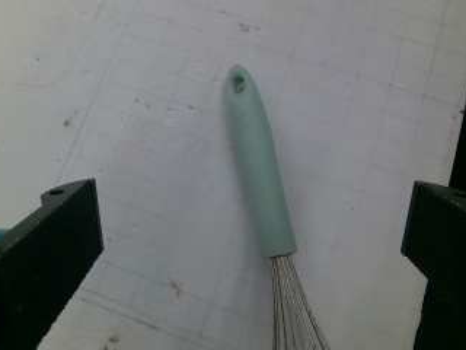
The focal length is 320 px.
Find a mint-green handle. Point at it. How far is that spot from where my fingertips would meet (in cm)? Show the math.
Where the fingertips would meet: pixel (247, 196), depth ≈ 11.4 cm
Mint-green handle: pixel (251, 130), depth ≈ 19.6 cm
Ahead = object depth − fingertip depth = 19.6 − 11.4 = 8.2 cm
Right of the fingertips ≈ 1.0 cm
Down from the fingertips ≈ -3.5 cm
Total distance = √(ahead² + right² + down²) = √(8.2² + 1.0² + (-3.5)²) = 9.0 cm
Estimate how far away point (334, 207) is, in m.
0.206
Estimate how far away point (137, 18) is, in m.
0.239
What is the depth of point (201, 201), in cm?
21.0
